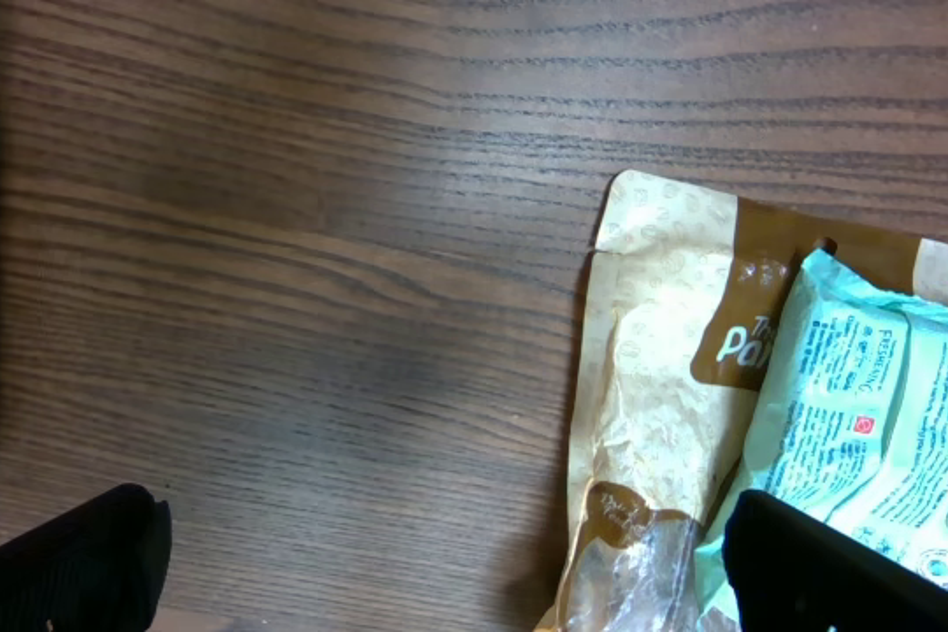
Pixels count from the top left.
The left/right gap between the gripper fingers and the tan PanTree pouch at pixel (701, 251) measures 90 mm right.
In end-effector coordinates, the vertical delta from the gripper's pointing axis to the tan PanTree pouch at pixel (701, 251) is 9 mm up.
Counting only the direction the gripper points, the tan PanTree pouch at pixel (701, 251) is ahead of the jaw tips by 107 mm.
